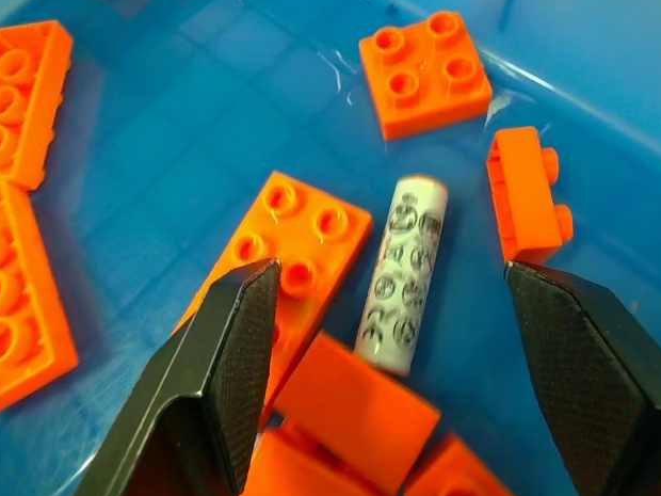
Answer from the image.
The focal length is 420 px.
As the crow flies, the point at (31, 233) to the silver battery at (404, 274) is 11.1 cm.
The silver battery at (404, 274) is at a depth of 10.1 cm.
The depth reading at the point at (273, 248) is 11.1 cm.
